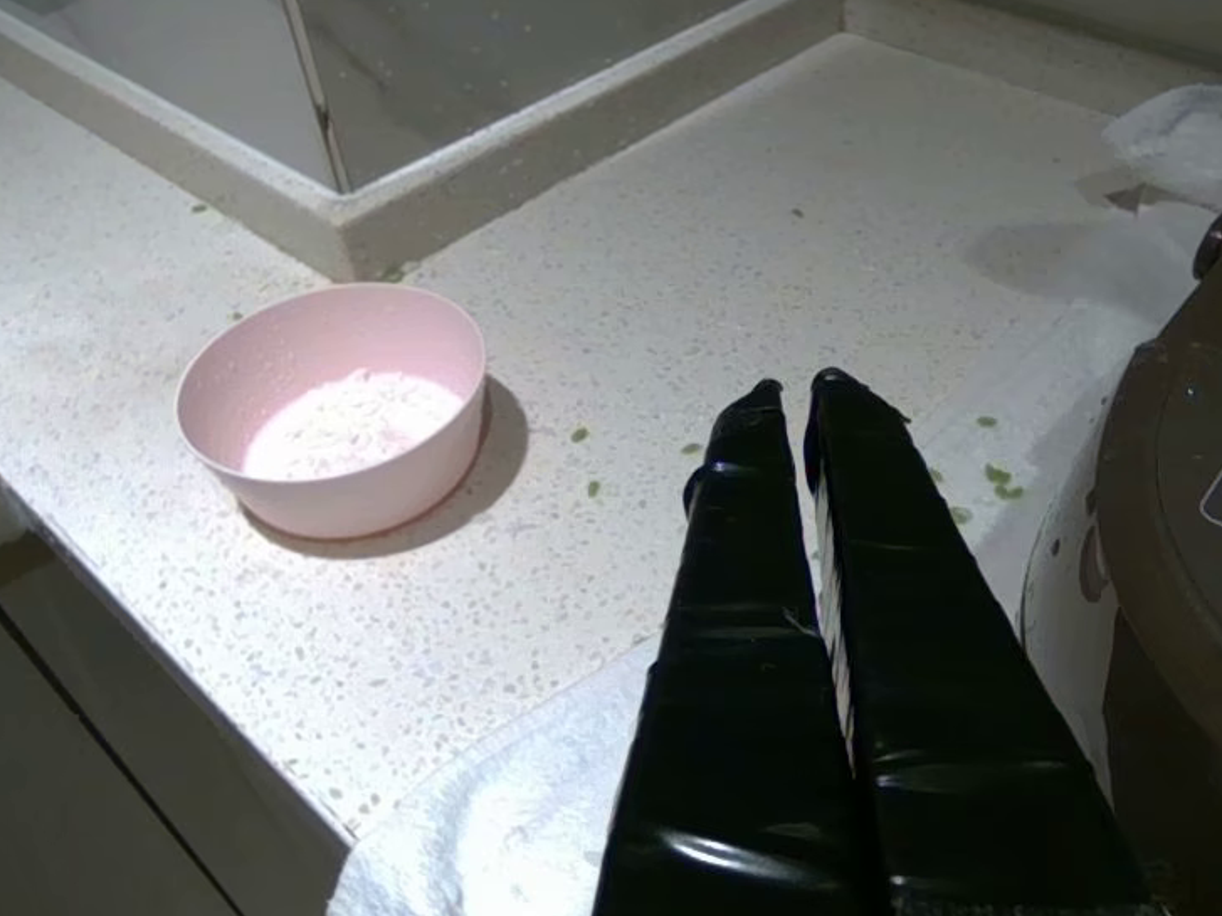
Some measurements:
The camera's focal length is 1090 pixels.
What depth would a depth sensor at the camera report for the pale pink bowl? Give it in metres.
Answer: 0.475
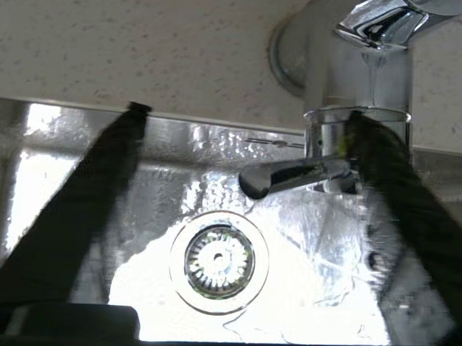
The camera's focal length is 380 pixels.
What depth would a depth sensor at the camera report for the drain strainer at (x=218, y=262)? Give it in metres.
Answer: 0.429
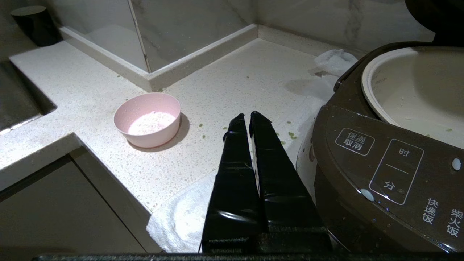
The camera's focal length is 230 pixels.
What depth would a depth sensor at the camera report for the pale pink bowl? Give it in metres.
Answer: 0.475
